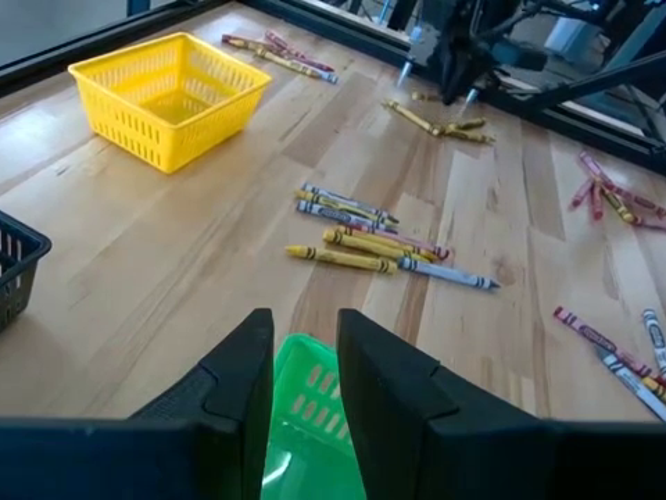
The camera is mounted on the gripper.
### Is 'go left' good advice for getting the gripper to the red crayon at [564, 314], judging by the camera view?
no

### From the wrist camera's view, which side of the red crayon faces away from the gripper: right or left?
right

